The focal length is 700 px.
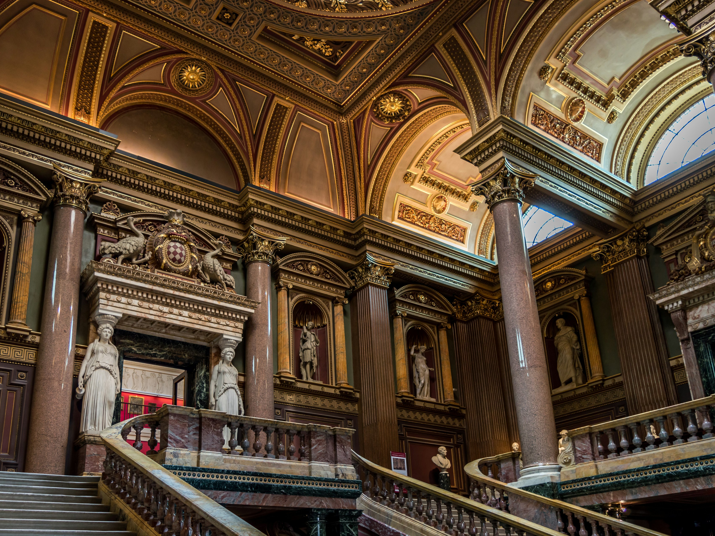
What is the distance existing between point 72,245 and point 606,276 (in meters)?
11.9

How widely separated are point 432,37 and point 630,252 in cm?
662

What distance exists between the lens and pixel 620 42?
15.2m

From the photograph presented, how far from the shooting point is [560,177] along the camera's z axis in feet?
48.2

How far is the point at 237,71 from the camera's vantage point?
606 inches

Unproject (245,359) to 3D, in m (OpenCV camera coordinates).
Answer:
(-2.32, 1.90, 14.52)

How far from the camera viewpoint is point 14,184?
41.6 ft

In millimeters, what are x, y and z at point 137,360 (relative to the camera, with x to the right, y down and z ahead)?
(-4228, 1778, 13530)

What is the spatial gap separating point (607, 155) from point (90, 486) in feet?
44.3

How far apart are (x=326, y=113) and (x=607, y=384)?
9.23m

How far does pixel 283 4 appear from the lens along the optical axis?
46.0ft

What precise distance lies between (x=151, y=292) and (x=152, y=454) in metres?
5.16

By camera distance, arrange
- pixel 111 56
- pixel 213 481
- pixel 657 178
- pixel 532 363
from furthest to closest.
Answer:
pixel 657 178 → pixel 111 56 → pixel 532 363 → pixel 213 481

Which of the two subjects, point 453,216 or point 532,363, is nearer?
point 532,363

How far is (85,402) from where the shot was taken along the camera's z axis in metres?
11.5

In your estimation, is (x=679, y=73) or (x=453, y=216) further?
(x=453, y=216)

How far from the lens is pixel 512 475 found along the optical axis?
39.8 ft

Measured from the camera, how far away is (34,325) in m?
12.2

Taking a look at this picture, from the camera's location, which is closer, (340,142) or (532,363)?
(532,363)

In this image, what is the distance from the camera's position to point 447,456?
17.0 m

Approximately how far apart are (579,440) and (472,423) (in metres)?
7.17

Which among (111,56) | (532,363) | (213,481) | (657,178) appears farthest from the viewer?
(657,178)

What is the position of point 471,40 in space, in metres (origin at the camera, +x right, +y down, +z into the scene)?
(2.36, -4.73, 14.52)
